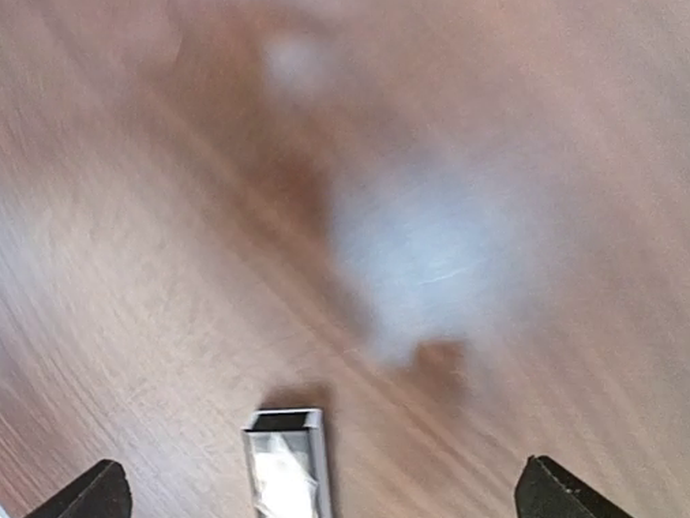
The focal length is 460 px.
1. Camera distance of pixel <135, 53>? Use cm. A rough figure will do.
Pixel <135, 53> sits about 20 cm away.
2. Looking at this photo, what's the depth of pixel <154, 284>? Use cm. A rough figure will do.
Estimated at 20 cm.
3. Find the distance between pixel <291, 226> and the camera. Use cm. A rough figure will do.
Roughly 20 cm.
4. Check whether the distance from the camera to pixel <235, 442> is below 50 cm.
yes
